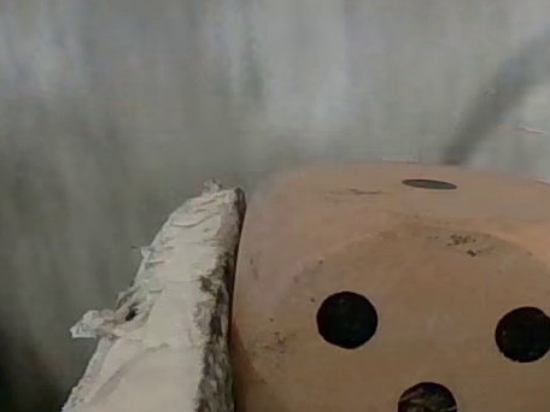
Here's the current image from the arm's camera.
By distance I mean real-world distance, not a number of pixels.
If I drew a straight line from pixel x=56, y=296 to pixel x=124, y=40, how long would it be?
185mm
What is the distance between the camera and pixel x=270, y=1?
496mm
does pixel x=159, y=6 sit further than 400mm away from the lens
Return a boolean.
true
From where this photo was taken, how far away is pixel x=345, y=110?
502mm
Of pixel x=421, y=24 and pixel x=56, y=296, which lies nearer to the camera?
pixel x=421, y=24
